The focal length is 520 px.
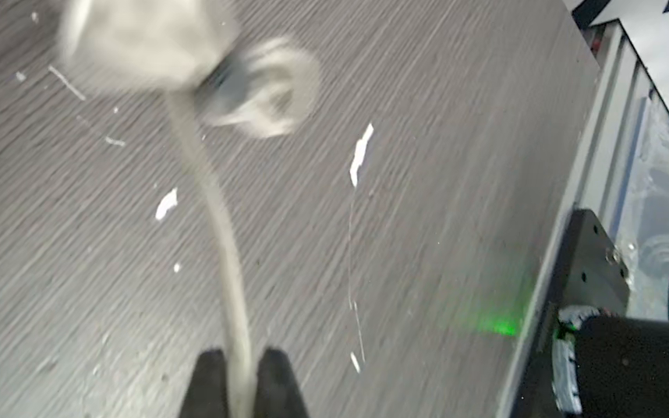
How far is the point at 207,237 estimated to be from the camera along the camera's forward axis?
20.8 cm

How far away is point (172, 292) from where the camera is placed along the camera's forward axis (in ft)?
0.65

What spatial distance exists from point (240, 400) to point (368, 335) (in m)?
0.18

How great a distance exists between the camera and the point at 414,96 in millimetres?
311

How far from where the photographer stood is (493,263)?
34.8cm

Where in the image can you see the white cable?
[224,255]

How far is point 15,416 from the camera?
0.517ft

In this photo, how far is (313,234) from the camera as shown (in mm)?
248

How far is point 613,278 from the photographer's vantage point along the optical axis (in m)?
0.43

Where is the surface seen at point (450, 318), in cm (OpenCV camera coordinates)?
(5.7, 5.0, 31.3)

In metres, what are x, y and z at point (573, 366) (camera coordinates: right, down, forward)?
(0.129, 0.077, 0.352)

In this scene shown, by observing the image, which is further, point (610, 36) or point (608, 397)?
point (610, 36)

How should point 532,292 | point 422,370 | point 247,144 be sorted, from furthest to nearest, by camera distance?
point 532,292 → point 422,370 → point 247,144

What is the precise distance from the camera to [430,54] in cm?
32.7

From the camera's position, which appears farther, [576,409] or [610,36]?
[610,36]

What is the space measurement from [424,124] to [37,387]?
232 mm

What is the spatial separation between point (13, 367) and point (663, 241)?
507 millimetres

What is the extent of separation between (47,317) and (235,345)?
70mm
